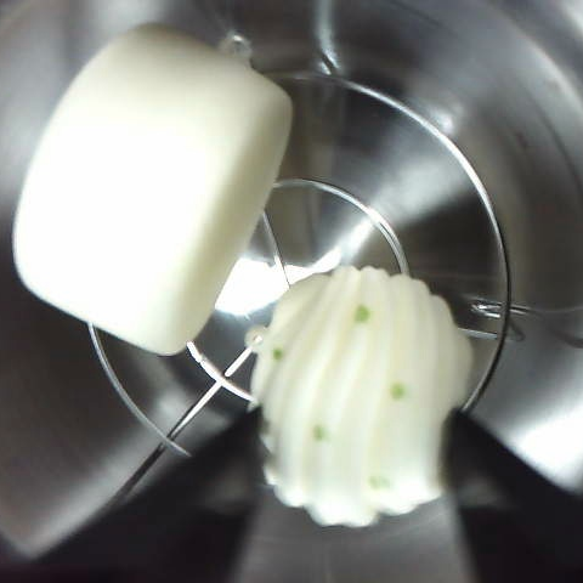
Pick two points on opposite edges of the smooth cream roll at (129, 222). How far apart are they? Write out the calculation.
Actual size ~ 5.4 cm
Opposite edges: (84, 320), (210, 49)
Size in pixels = sqrt((210 - 84)**2 + (320 - 49)**2) = 299 px
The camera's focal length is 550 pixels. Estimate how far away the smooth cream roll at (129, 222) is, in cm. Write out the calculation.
Distance from the camera = focal length * actual size / size in pixels = 550 * 5.4 / 299 = 9.9 cm
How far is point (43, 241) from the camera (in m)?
0.094
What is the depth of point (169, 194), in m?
0.093
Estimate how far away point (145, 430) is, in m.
0.174
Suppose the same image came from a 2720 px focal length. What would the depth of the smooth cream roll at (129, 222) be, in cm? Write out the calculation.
Distance from the camera = focal length * actual size / size in pixels = 2720 * 5.4 / 299 = 49.1 cm
